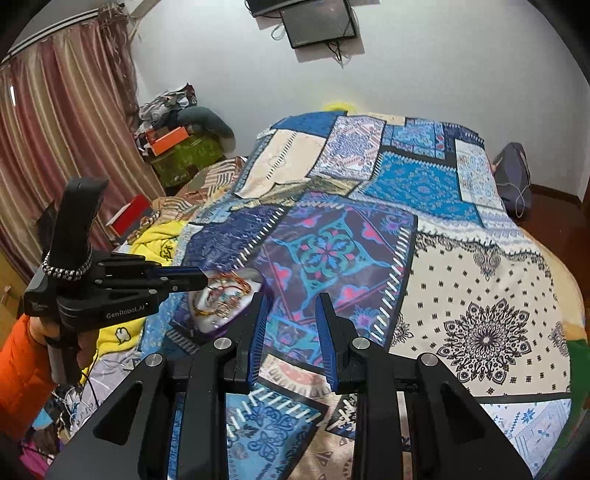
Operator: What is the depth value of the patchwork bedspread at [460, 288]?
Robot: ~20.5 cm
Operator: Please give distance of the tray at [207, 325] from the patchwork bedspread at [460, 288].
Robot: ~29.0 cm
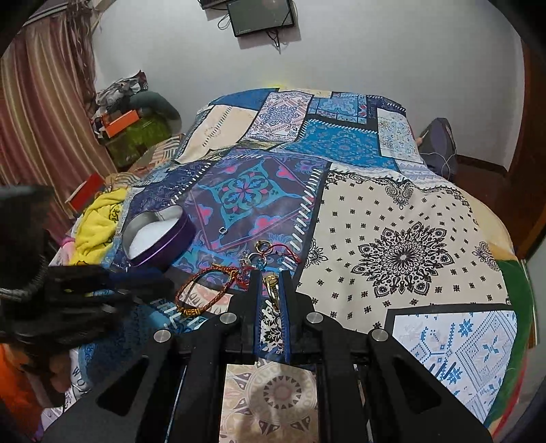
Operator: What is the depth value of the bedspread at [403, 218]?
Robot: ~22.4 cm
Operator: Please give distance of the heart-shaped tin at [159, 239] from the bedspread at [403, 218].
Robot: ~29.3 cm
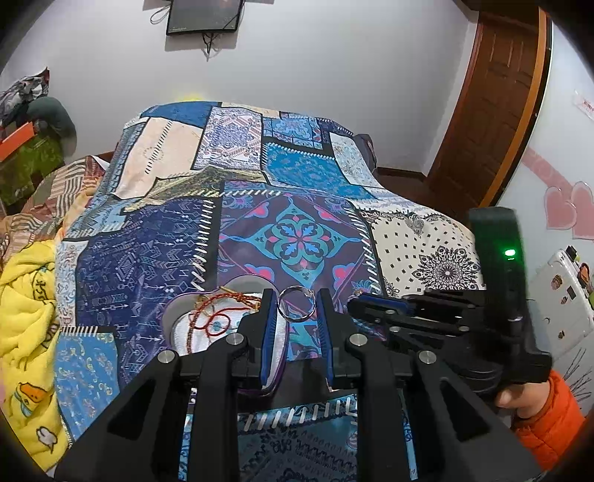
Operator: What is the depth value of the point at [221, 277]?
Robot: ~21.6 cm
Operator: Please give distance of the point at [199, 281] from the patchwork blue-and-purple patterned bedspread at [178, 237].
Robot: ~6.6 cm
